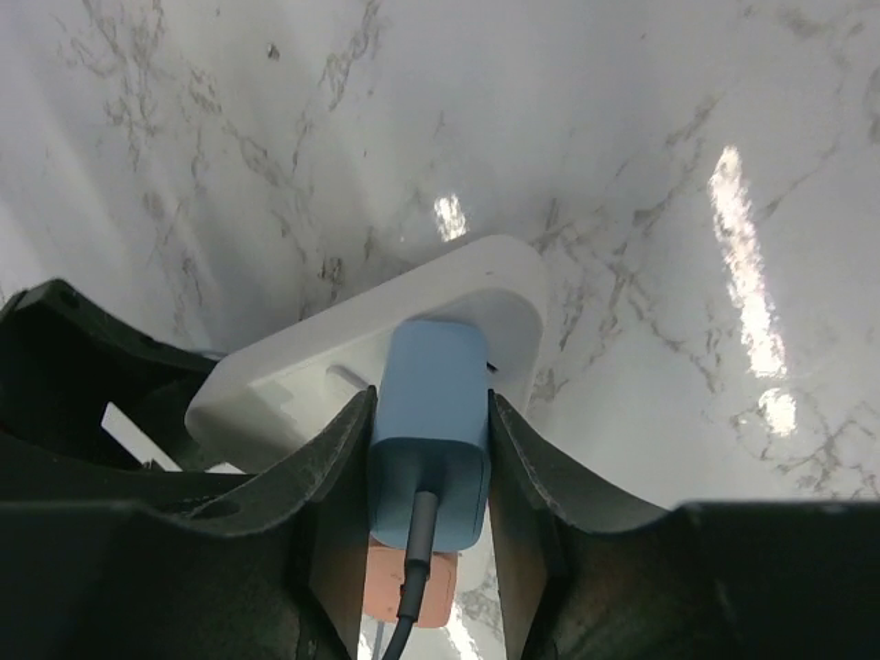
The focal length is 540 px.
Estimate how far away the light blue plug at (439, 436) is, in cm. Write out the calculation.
Actual size ≈ 2.6 cm
Opposite edges: (373, 436), (487, 436)
Size in the image = 487 − 373 = 114 px
Depth = focal length × actual size / size in the image = 540 × 2.6 / 114 = 12.3 cm
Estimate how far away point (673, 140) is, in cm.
16.0
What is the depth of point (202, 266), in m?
0.25
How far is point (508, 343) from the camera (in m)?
0.16
